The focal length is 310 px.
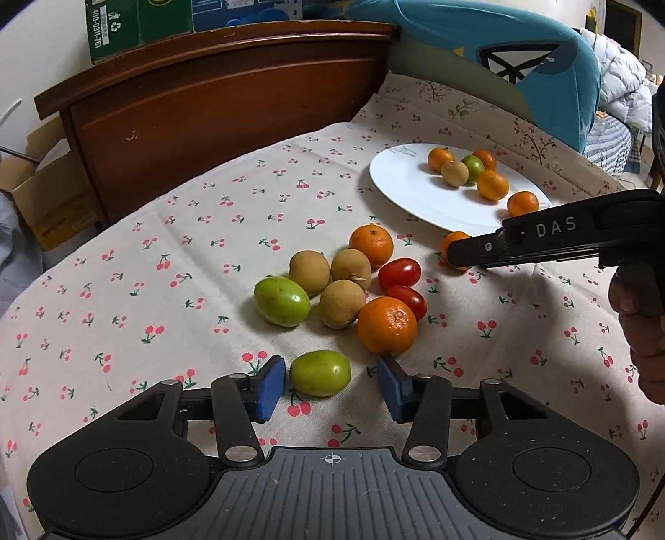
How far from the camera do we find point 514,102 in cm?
30.1

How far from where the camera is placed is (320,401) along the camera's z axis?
6.02 inches

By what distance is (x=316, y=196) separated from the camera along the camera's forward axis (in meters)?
0.292

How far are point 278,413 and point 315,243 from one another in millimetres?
136

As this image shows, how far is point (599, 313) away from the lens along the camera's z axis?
0.190m

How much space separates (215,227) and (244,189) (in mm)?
62

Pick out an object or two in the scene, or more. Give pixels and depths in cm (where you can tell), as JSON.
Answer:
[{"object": "cardboard box", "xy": [43, 199]}, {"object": "dark wooden headboard", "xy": [229, 103], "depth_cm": 33.0}, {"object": "plate", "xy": [399, 187], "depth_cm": 29.3}, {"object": "green fruit", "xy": [320, 373], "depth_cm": 14.7}, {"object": "blue cushion", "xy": [522, 61], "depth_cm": 26.4}]

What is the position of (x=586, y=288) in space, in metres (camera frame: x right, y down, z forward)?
(0.226, 0.013, 0.211)

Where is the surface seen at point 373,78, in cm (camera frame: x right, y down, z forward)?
(6.5, -30.5, 42.9)

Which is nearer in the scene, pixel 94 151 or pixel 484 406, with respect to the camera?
pixel 484 406

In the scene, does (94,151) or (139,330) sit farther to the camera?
(94,151)

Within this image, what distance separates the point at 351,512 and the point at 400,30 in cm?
54.6

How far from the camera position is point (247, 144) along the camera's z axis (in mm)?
382

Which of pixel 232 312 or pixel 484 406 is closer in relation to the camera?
pixel 484 406

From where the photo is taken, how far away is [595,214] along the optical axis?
98mm

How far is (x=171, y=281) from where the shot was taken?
0.212 metres

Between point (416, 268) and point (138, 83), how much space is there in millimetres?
334

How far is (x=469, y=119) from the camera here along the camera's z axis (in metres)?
0.355
